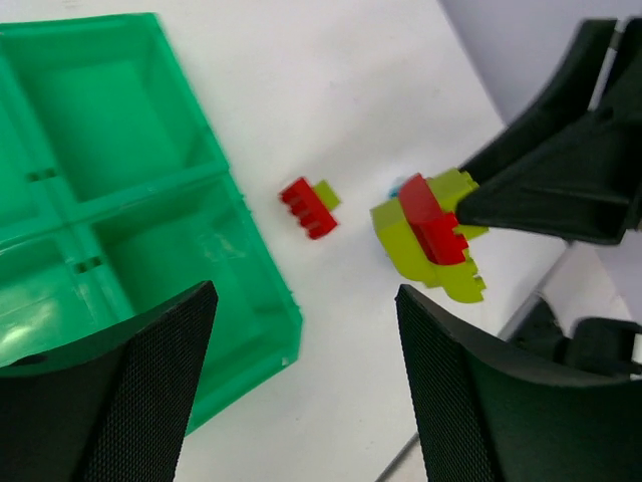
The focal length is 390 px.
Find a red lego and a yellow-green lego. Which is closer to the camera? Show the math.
Red lego: at (433, 225), depth ≈ 20.4 cm
Yellow-green lego: at (324, 191), depth ≈ 41.3 cm
Depths: 20.4 < 41.3
Answer: red lego
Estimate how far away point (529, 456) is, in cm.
6.1
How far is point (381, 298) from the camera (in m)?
0.46
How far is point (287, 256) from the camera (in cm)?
41.1
